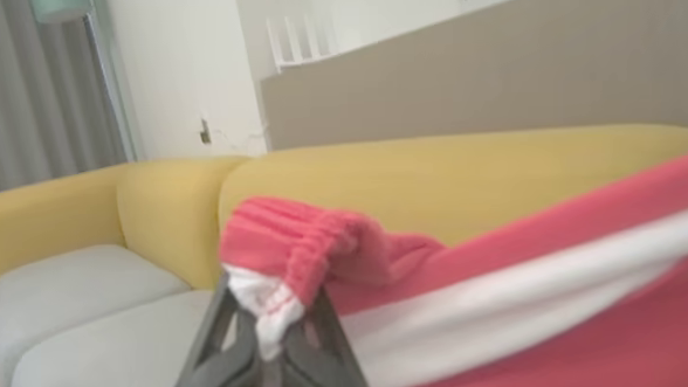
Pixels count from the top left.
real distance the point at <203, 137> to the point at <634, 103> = 168.4 cm
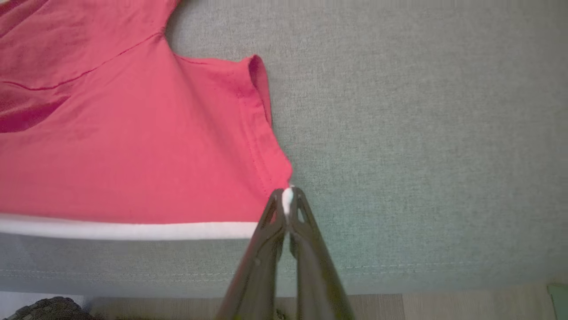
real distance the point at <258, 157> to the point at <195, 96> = 8.0 cm
